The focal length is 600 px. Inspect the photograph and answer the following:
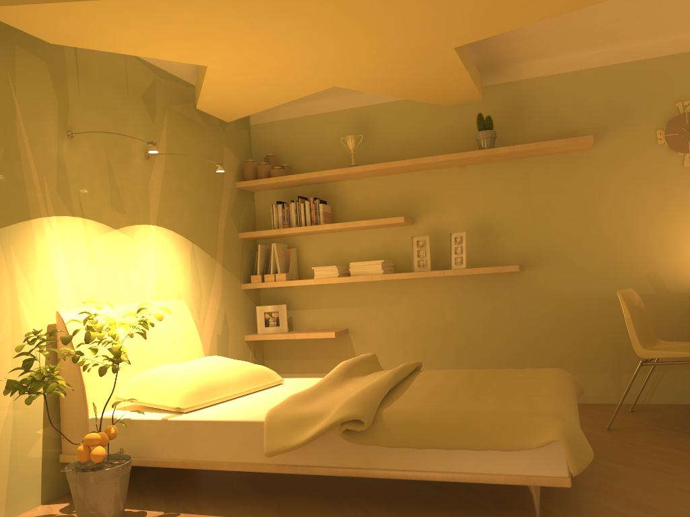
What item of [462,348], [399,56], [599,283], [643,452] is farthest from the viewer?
[462,348]

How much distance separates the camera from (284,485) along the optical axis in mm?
2819

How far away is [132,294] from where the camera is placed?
3.46m

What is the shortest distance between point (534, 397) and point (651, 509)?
0.58 m

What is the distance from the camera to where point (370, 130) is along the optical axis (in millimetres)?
4641

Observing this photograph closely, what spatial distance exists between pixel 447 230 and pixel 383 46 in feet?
5.54

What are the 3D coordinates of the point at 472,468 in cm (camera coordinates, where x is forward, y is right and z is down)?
(219, 47, 77)

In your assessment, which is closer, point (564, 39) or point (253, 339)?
point (564, 39)

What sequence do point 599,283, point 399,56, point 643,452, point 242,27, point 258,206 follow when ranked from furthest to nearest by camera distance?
point 258,206, point 599,283, point 399,56, point 643,452, point 242,27

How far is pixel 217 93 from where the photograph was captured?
3.69m

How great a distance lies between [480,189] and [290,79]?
1.64 meters

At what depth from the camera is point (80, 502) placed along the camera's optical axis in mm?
2384

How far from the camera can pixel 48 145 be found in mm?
2960

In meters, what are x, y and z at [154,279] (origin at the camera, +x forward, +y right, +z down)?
(3.66, -1.17, 0.13)

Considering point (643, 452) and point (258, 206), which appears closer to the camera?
point (643, 452)

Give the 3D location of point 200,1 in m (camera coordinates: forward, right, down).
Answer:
(2.51, -0.61, -1.08)

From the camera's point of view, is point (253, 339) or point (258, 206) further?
point (258, 206)

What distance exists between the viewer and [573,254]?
13.6ft

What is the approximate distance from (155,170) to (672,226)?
11.1 feet

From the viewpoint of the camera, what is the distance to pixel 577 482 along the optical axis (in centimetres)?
260

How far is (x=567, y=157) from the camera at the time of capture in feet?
13.6

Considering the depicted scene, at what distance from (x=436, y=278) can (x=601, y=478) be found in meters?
2.05

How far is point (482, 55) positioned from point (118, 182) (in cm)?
249
